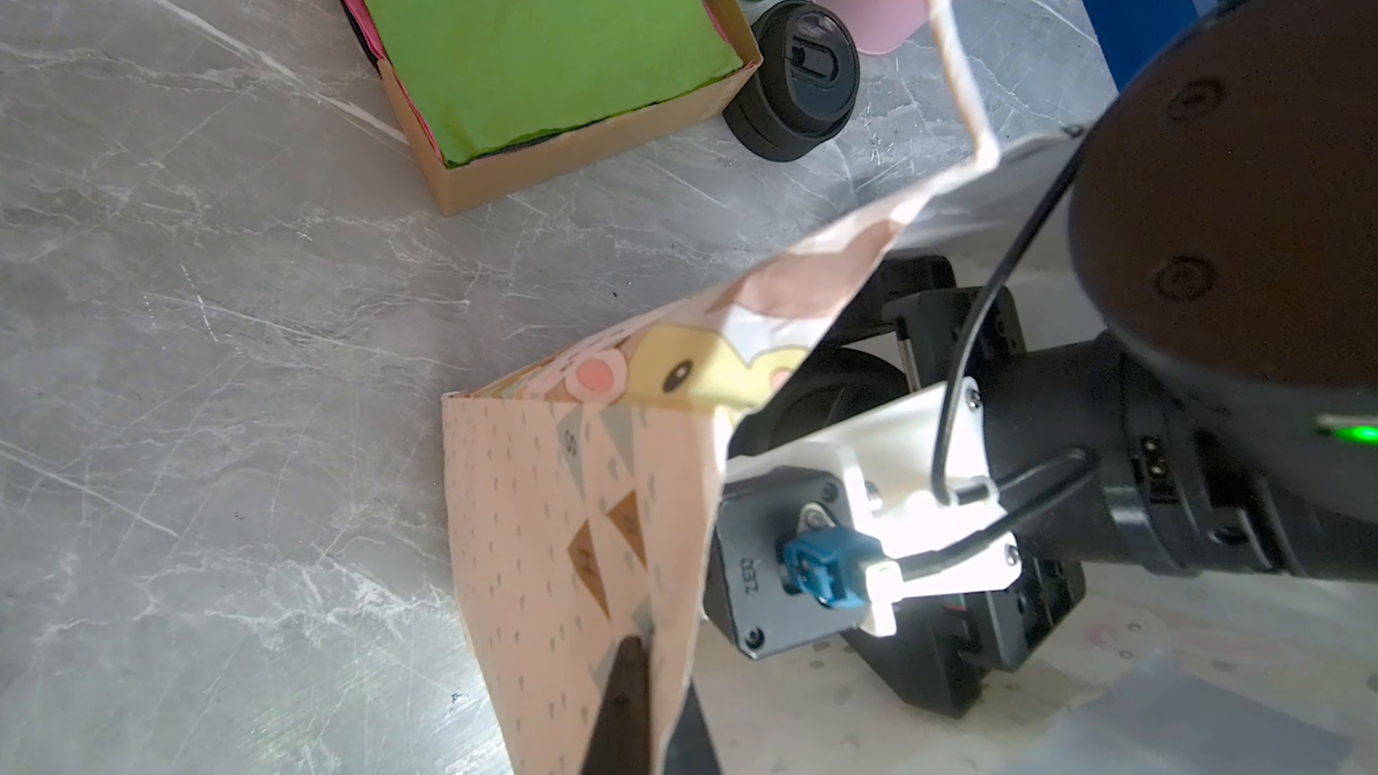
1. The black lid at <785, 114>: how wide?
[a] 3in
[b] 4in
a
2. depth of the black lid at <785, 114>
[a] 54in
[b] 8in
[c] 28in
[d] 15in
d
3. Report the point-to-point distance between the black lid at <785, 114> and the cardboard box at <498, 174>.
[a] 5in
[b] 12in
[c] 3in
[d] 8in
d
